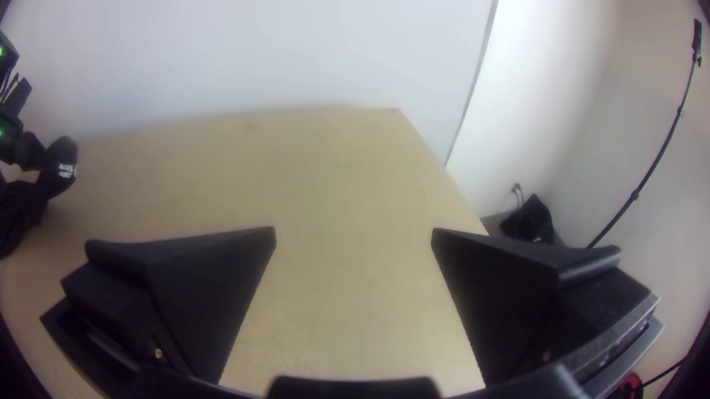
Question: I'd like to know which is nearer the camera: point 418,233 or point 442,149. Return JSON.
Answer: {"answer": "point 418,233"}

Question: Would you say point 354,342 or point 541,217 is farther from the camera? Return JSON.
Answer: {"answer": "point 541,217"}

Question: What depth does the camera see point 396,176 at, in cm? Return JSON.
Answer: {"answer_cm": 37.2}

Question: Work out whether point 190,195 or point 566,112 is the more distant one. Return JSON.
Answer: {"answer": "point 566,112"}

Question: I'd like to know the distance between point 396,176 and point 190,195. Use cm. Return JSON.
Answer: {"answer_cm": 30.1}

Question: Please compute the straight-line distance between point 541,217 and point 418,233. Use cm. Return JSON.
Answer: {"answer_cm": 144.1}

